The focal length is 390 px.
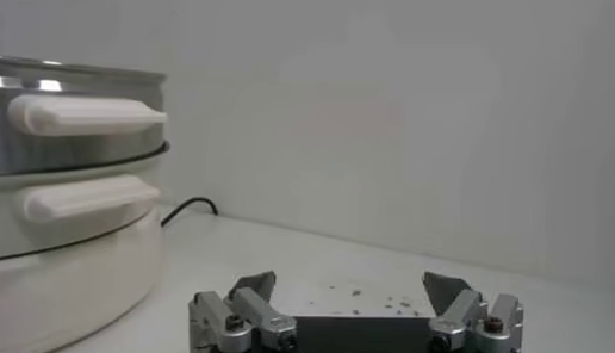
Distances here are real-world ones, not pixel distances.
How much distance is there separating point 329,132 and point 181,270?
275 mm

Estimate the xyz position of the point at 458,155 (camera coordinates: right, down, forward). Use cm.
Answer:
(20.4, -2.8, 51.6)

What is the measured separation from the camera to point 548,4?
1.475 feet

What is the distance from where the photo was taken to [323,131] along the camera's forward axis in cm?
58.2

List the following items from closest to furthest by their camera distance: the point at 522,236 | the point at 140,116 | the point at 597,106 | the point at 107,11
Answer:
the point at 140,116 → the point at 597,106 → the point at 522,236 → the point at 107,11

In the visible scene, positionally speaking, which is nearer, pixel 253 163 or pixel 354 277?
pixel 354 277

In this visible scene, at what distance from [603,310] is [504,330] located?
40.4 cm

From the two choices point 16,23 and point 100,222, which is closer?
point 100,222

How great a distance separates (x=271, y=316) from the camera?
0.15 m

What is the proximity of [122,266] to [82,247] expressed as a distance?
46mm

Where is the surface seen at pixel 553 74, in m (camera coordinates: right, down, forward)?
(0.300, -0.124, 0.458)

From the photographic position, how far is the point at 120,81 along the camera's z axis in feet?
1.03

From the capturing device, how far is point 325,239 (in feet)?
1.96

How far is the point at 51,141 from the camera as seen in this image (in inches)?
10.59

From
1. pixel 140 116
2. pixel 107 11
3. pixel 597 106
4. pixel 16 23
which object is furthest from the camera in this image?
pixel 16 23

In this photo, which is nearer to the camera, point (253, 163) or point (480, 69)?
point (480, 69)

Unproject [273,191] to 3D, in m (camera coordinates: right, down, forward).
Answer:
(-0.053, 0.024, 0.631)

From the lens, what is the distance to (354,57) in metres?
0.55

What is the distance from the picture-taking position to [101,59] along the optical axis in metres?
0.71

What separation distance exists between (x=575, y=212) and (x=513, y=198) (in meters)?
0.08

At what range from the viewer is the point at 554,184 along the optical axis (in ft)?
1.56

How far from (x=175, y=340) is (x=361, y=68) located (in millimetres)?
405
